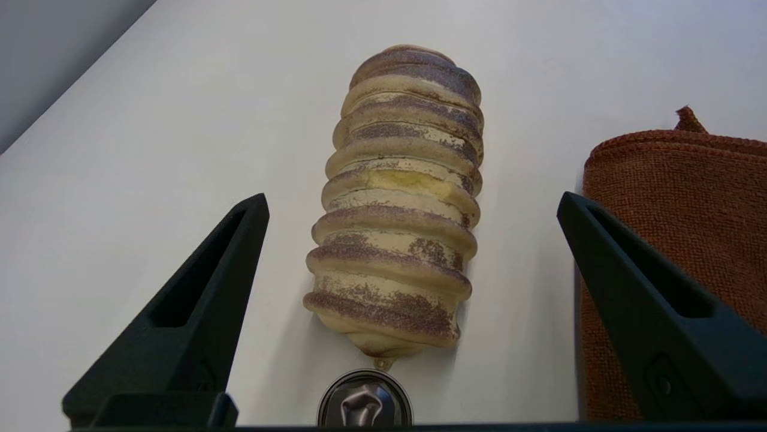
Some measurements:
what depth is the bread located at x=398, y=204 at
~14.6 cm
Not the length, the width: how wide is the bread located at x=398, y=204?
~6.7 cm
